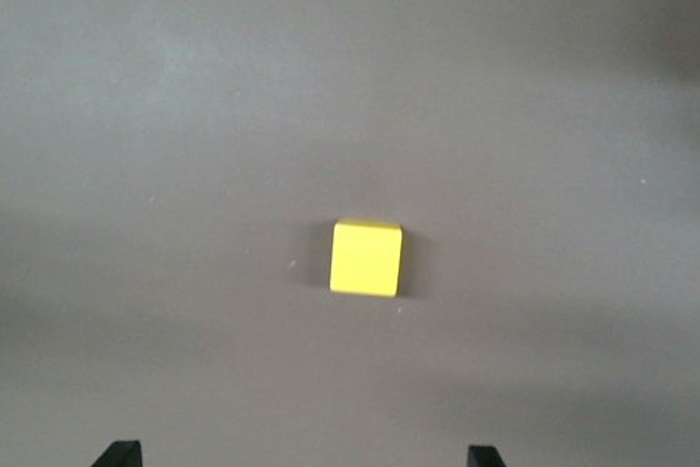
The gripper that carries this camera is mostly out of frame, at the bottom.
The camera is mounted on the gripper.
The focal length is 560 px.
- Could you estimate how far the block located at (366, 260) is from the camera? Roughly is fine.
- Around 0.41 m
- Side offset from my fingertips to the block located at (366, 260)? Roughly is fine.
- Right: 0.03 m
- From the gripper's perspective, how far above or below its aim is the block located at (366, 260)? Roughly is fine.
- Up: 0.03 m
